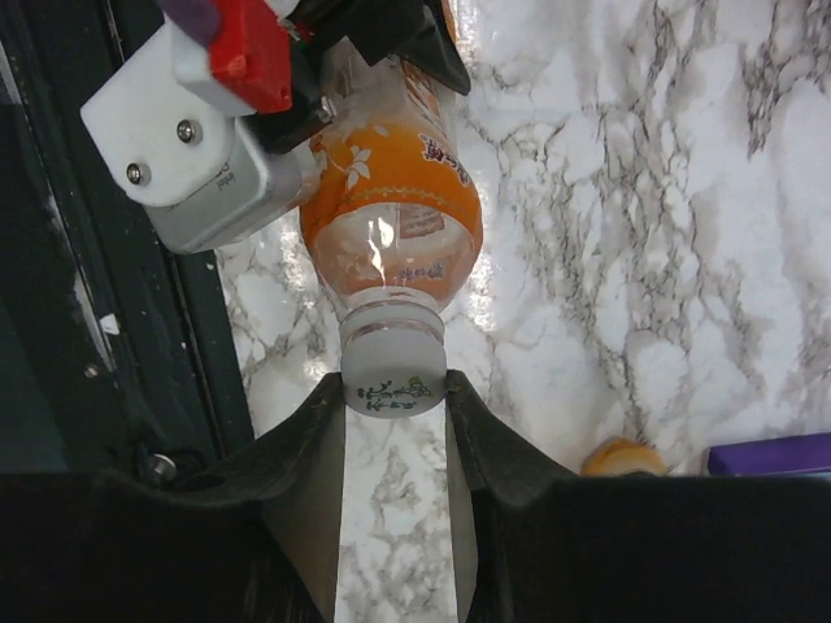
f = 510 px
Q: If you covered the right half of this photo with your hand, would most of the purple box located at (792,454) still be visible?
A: No
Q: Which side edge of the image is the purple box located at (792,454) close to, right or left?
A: Right
